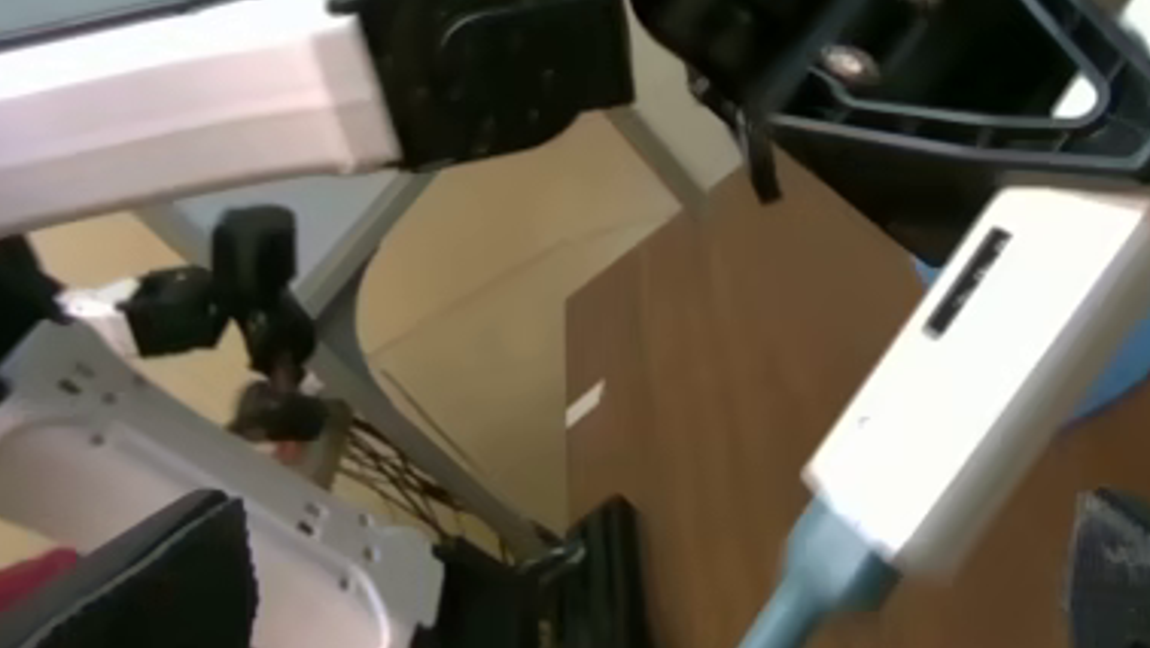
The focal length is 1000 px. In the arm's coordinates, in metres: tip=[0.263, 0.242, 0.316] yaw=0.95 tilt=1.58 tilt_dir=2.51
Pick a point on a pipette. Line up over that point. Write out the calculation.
Pipette: at (1023, 354)
Going straight down, the gripper lands: below the picture
Offset right in the picture ≈ 0.030 m
Offset up in the picture ≈ 0.070 m
Picture right, in the arm's axes = (cos(yaw), sin(yaw)) = (cos(0.95), sin(0.95)) = (0.582, 0.813)
Picture up, in the arm's axes = (-sin(yaw), cos(yaw)) = (-0.813, 0.582)
Move = offset right × picture right + offset up × picture up = 0.030 × (0.582, 0.813) + 0.070 × (-0.813, 0.582) = (-0.039, 0.065) m
Goal = tip + move = (0.263, 0.242) + (-0.039, 0.065) = (0.224, 0.307) m
Length of the move = √((-0.039)² + 0.065²) = 0.076 m
Already lined up (within 0.02 m)? 0.076 ≥ 0.02, so no
